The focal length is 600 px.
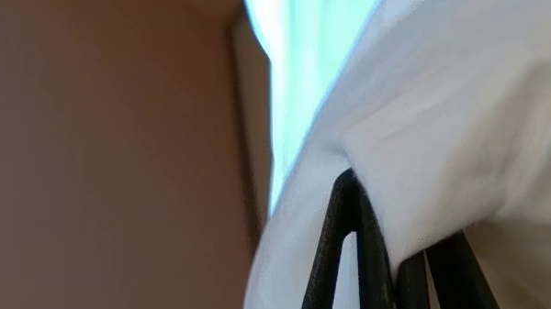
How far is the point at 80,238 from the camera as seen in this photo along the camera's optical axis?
4.179 feet

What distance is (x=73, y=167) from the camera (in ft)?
4.628

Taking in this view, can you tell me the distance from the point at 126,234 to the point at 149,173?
0.239 metres

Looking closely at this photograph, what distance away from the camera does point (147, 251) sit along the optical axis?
4.479 feet

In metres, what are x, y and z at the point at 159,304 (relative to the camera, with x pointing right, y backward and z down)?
(-0.244, -1.276, 0.322)

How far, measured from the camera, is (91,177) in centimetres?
142.1

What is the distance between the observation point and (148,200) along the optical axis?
148.6 cm

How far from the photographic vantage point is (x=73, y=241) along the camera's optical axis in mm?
1260

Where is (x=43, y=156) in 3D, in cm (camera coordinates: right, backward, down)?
(-50.8, -137.6, 0.8)

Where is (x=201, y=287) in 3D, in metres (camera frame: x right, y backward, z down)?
(-0.168, -1.388, 0.311)

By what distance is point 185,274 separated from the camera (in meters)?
1.384

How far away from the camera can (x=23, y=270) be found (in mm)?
1138

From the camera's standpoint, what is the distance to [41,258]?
1.183 metres
